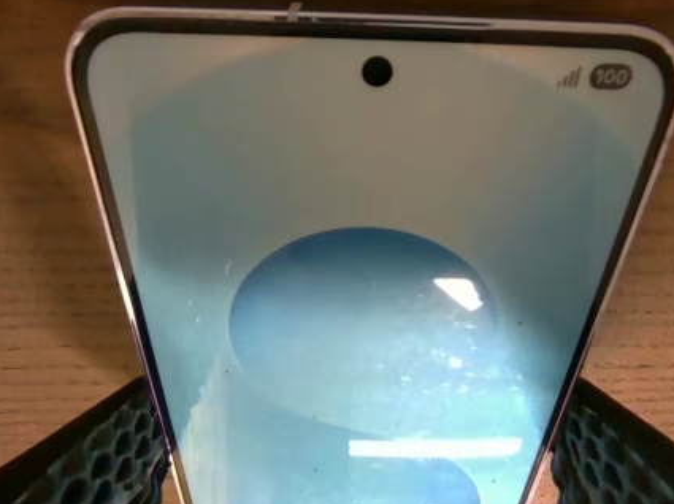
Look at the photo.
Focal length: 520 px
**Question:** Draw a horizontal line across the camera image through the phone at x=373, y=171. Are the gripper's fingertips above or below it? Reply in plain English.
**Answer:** The gripper's fingertips appear below the phone at x=373, y=171 in the camera image.

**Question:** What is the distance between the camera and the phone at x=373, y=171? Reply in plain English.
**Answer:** I'd estimate 2.5 inches.

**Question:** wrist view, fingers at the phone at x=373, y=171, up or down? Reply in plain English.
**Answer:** Shift up, then it points at the phone at x=373, y=171.

